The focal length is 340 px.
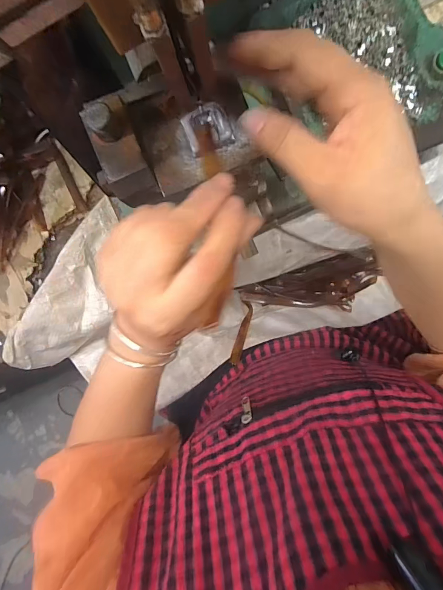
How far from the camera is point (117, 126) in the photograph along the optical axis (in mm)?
239

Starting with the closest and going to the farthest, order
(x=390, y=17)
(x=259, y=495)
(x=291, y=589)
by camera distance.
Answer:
(x=291, y=589) < (x=259, y=495) < (x=390, y=17)

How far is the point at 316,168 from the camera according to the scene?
183 millimetres

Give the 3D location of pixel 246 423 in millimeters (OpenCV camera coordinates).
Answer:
(21, 112, 295)

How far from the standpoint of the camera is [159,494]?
282 millimetres

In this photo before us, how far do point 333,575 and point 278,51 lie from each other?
0.274 metres

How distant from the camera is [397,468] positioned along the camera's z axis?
224 mm

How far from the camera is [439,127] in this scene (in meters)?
0.358

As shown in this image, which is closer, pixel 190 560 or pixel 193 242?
pixel 193 242

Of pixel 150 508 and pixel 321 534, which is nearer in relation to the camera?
pixel 321 534

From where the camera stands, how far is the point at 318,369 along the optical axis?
1.112 ft

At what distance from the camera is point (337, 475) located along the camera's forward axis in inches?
8.91

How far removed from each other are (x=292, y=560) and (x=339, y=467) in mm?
67

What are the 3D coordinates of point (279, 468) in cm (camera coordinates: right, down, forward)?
(4.2, 12.5, 24.4)

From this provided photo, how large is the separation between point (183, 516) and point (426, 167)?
18.58 inches

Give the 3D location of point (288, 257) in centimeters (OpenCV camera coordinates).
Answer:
(8.9, -5.1, 45.5)

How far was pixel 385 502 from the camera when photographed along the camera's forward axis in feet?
0.684

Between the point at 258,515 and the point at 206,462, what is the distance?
70 millimetres

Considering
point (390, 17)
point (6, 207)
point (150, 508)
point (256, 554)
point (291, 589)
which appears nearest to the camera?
point (291, 589)

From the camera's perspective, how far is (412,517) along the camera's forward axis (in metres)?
0.196

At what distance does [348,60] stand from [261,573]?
283mm

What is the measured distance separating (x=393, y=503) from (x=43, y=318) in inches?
17.11

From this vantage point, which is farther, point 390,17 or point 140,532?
point 390,17
